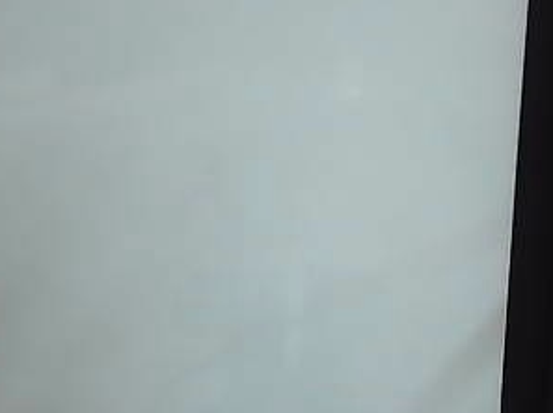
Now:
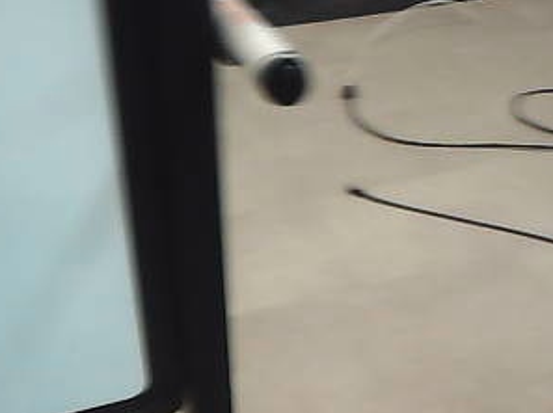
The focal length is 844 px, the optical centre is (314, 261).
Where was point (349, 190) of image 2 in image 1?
out of view
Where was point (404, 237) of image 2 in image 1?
out of view
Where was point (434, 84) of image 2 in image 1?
out of view
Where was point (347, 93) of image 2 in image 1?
out of view
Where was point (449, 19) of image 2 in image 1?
out of view
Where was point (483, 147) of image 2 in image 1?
out of view
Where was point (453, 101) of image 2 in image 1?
out of view
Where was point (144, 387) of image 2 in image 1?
out of view
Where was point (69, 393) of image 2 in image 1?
out of view
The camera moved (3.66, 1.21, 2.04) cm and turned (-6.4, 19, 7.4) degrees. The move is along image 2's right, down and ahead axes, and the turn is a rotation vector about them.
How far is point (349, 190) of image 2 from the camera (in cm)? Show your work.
In image 1: out of view, so can't triangulate
Depth ≈ 176.9 cm
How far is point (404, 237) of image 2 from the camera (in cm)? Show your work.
In image 1: out of view, so can't triangulate
Depth ≈ 163.4 cm
